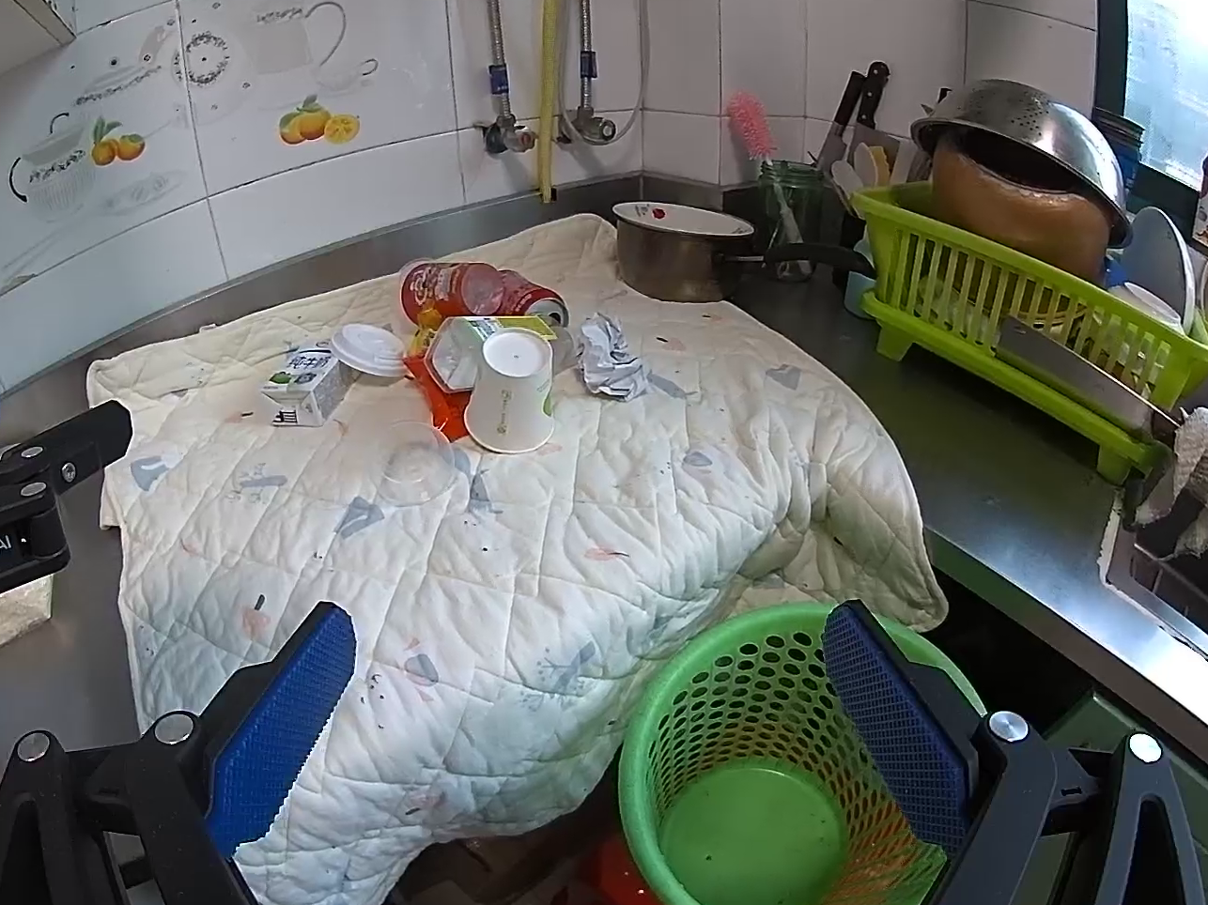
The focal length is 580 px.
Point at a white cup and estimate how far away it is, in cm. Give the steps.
Position in the image: (509, 413)
Endpoints: (509, 330), (509, 452)
Size in pixels = 452 − 330 = 122 px
True size ≈ 9.7 cm
Depth = focal length × true size ÷ size in pixels = 580 × 9.7 ÷ 122 = 46.1 cm
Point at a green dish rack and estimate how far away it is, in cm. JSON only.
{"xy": [948, 286], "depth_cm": 48.5}
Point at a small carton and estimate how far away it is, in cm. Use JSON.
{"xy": [311, 384], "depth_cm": 49.4}
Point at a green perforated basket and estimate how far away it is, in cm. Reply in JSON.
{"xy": [765, 829], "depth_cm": 46.4}
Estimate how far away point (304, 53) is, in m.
0.487
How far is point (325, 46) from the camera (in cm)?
49.7
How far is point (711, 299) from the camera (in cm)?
69.7
